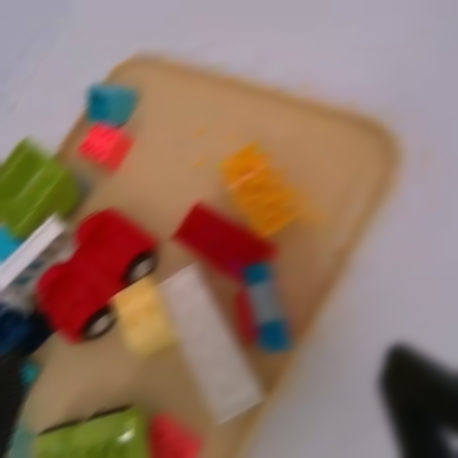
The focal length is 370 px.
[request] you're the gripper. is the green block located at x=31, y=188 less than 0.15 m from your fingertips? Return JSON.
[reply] {"estimate": false}
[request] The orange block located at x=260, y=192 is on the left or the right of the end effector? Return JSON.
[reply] {"estimate": "right"}
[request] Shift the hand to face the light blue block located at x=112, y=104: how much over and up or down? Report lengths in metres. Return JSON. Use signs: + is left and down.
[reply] {"left_m": 0.079, "down_m": -0.030}
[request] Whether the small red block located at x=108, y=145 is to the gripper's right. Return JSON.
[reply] {"estimate": false}
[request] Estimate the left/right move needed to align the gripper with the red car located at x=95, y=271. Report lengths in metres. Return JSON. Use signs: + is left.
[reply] {"left_m": 0.079}
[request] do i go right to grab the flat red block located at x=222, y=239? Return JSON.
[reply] {"estimate": true}
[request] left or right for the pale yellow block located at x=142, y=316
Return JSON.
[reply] {"estimate": "left"}
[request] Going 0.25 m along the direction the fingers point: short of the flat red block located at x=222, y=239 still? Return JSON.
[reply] {"estimate": false}
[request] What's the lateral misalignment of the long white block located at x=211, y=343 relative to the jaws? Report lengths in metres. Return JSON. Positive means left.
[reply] {"left_m": -0.005}
